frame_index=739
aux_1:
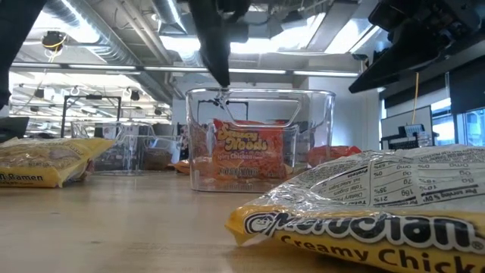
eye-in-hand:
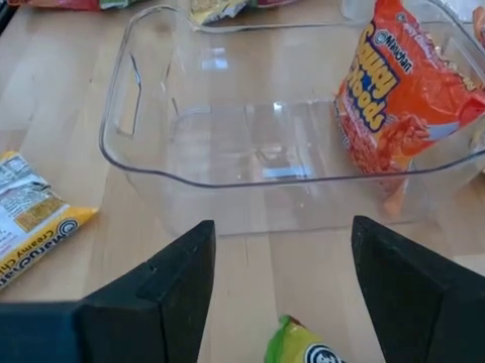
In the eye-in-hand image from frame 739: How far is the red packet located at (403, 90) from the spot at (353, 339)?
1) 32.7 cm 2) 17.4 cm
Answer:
2
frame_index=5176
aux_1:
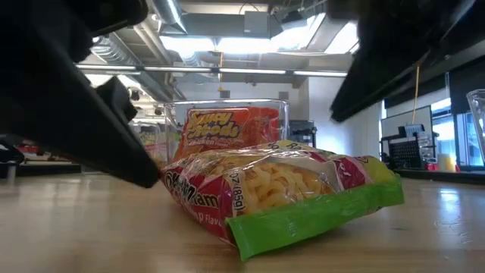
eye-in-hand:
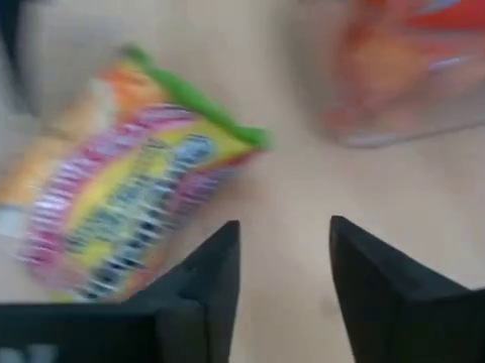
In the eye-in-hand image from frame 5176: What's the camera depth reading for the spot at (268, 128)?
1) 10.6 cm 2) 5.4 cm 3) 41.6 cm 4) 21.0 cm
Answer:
4
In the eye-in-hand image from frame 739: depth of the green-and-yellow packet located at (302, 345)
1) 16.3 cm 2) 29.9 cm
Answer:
1
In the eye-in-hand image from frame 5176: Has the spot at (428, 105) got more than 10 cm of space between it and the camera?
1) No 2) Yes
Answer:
2
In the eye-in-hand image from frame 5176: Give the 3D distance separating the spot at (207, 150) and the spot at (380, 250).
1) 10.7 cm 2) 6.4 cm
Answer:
1
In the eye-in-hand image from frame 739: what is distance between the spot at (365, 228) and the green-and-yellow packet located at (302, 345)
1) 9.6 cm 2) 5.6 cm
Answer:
1
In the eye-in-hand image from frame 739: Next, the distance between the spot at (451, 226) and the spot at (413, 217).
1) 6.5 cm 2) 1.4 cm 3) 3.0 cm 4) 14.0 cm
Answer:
3
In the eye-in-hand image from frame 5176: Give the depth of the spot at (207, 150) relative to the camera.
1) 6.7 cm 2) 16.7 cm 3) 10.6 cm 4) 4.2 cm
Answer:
2
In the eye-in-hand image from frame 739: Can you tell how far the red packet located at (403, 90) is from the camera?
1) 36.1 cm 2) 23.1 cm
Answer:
2
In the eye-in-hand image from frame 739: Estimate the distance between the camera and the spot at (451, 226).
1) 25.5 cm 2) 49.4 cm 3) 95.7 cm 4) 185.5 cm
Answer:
1
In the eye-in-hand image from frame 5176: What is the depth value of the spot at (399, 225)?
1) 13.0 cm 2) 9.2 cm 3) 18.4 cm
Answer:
3
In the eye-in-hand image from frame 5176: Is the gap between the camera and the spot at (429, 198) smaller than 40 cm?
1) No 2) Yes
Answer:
2
